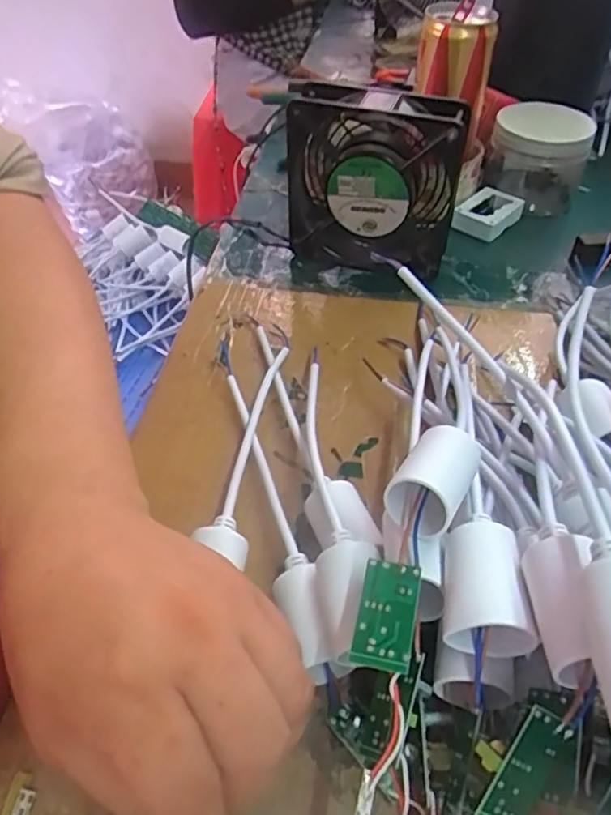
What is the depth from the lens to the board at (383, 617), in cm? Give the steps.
Edges: (396, 563), (376, 670)
Physical span across the line of sight ≈ 3.9 cm
Span in the image = √((396 - 376)² + (670 - 563)²) = 109 px
Focal length ≈ 600 px
Depth = focal length · physical span / span in the image = 600 · 3.9 / 109 = 21.5 cm
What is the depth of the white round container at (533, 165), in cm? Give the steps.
Edges: (557, 103), (526, 212)
Physical span across the line of sight ≈ 10.1 cm
Span in the image = √((557 - 526)² + (212 - 103)²) = 113 px
Depth = focal length · physical span / span in the image = 600 · 10.1 / 113 = 53.6 cm
